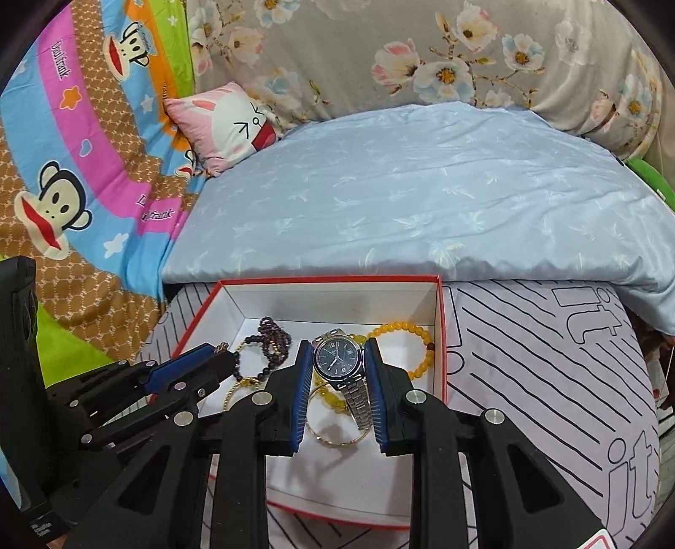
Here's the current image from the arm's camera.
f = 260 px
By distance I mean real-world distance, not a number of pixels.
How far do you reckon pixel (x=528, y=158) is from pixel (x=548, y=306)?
0.407 m
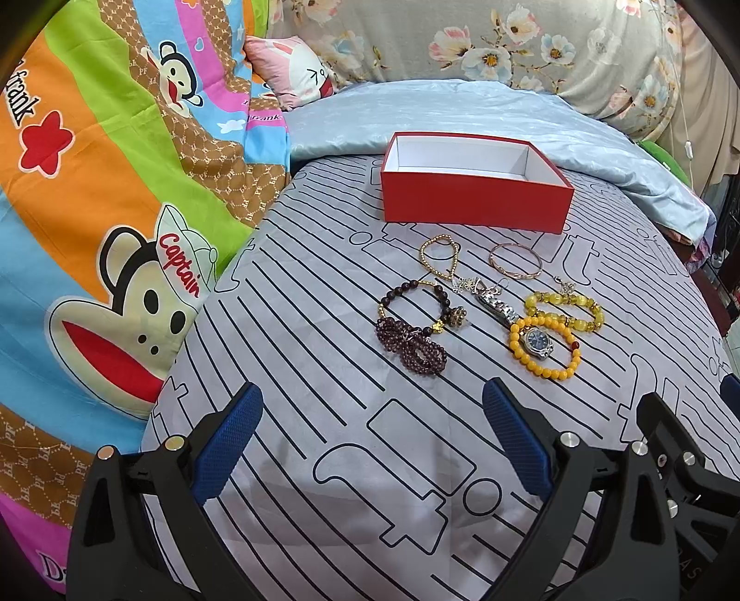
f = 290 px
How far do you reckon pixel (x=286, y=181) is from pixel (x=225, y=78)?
0.411 m
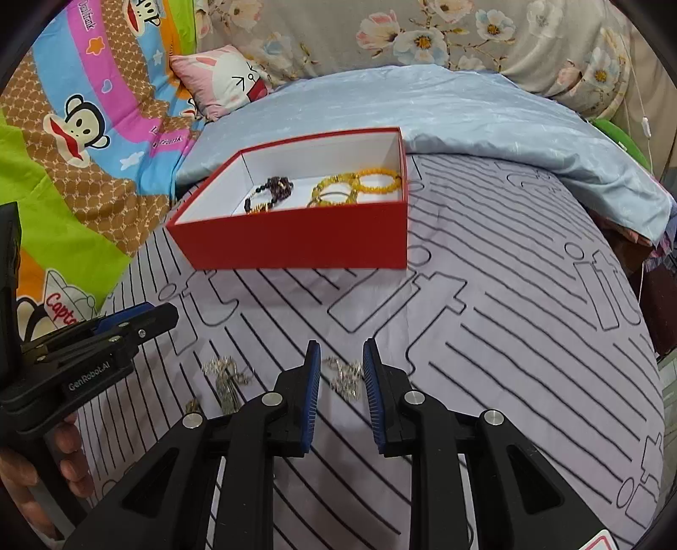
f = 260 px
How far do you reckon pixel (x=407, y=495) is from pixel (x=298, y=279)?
0.187 m
